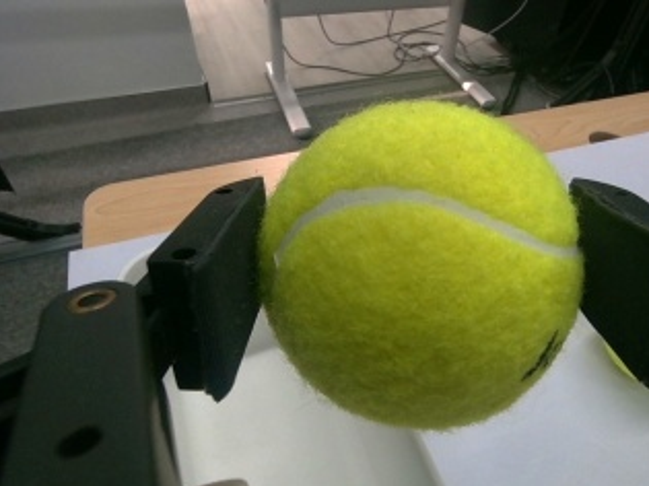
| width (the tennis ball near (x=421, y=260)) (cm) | 7 |
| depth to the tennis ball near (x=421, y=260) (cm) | 8 |
